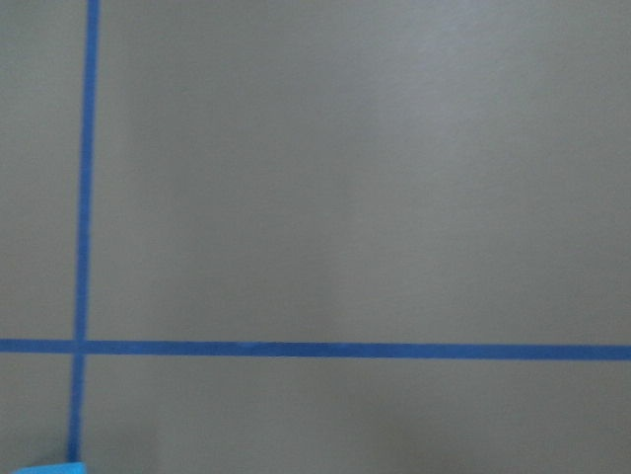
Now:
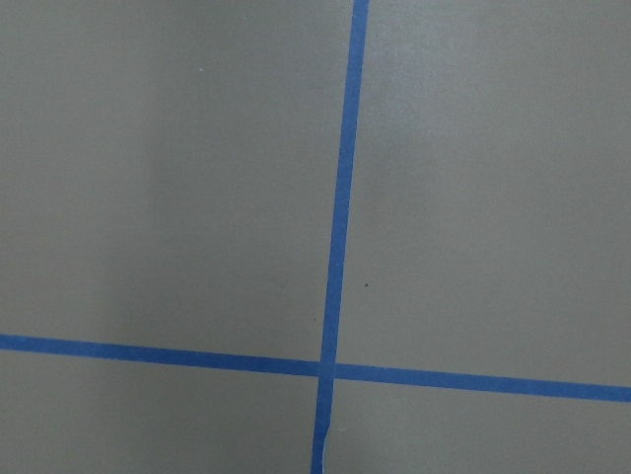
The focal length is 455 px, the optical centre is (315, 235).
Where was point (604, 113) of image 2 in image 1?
out of view
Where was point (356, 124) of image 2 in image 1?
out of view
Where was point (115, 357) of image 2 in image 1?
[437, 356]
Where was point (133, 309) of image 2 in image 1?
[449, 307]
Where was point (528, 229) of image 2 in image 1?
out of view
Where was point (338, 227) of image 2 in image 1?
out of view
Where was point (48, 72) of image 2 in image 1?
[340, 92]
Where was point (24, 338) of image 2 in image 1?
[345, 344]
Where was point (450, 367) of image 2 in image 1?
out of view
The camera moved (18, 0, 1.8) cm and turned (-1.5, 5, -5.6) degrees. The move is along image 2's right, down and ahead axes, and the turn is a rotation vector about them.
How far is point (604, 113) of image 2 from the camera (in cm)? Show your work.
Match in image 1: out of view, so can't triangulate
Estimated depth ≈ 30.4 cm
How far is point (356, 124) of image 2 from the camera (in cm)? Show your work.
Match in image 1: out of view, so can't triangulate
Estimated depth ≈ 30.4 cm
